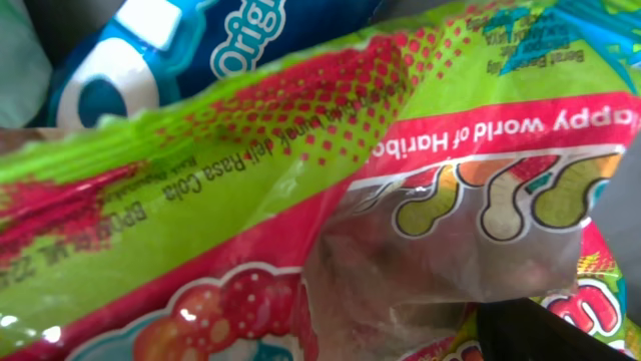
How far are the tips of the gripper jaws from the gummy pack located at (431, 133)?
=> 5.6 centimeters
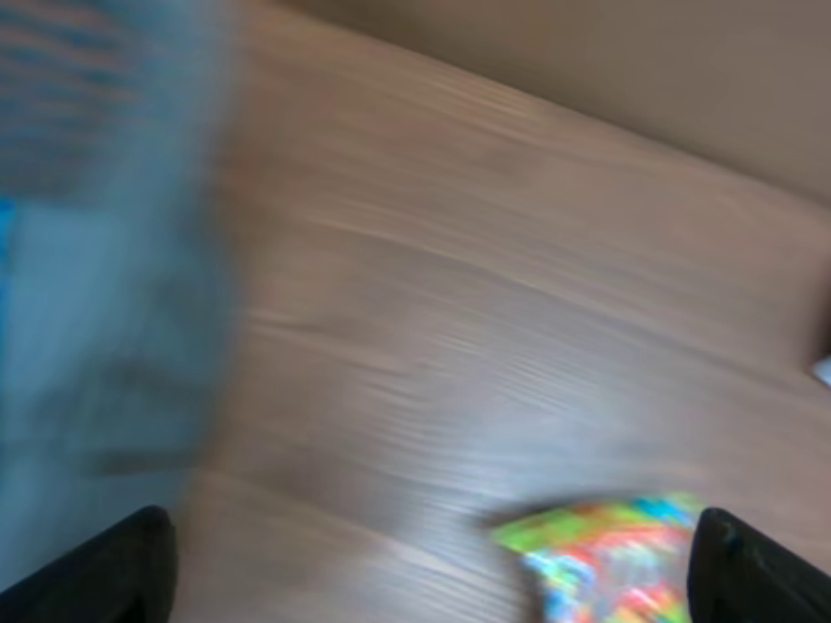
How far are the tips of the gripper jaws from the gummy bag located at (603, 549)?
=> 31.5 centimeters
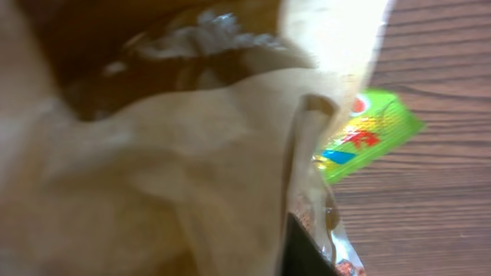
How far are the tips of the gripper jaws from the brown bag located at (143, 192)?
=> 8.8 centimeters
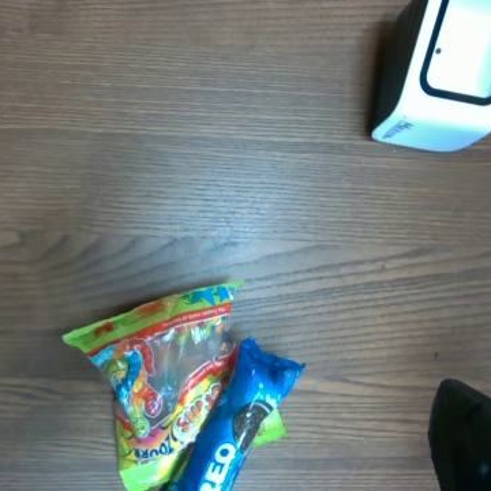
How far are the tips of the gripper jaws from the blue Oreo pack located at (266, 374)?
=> 26.1 centimeters
